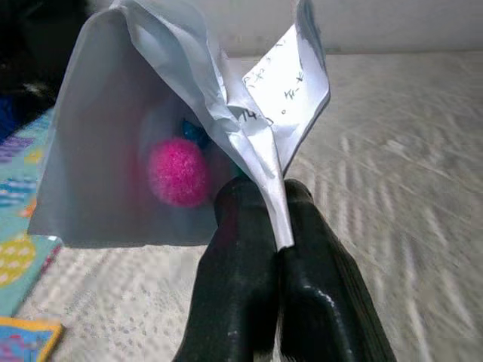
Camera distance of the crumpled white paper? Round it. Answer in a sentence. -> The camera is separated from the crumpled white paper by 9 cm.
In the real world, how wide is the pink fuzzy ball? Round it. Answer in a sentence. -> A gripper closing on the pink fuzzy ball needs an opening of about 2 cm.
